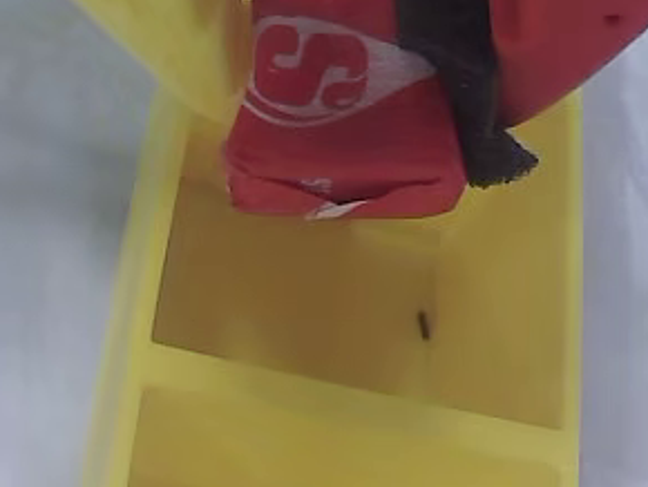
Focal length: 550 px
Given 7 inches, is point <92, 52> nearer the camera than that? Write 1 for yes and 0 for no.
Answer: 0
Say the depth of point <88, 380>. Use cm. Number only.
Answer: 20.7
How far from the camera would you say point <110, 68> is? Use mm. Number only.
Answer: 263
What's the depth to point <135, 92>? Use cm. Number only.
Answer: 25.9
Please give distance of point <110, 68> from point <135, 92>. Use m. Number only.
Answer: 0.016
